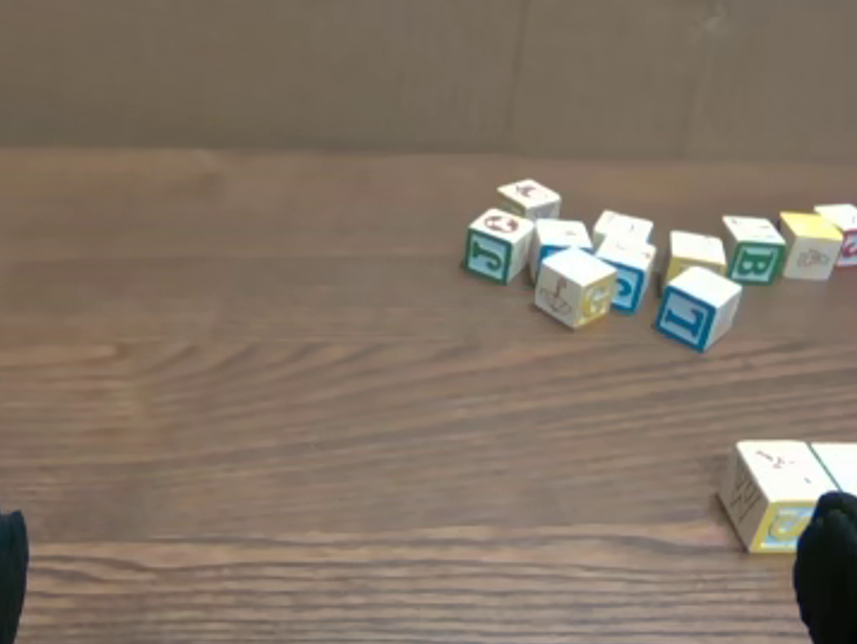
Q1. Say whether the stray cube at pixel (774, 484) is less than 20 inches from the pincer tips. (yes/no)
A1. Yes.

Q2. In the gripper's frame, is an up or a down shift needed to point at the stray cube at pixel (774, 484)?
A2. Down.

